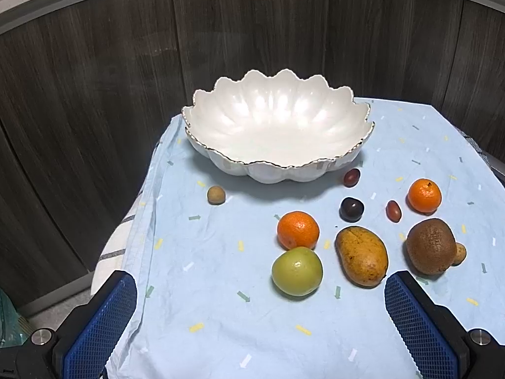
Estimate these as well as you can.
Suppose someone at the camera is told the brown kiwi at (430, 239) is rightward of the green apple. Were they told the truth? Yes.
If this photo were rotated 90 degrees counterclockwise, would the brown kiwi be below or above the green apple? Above.
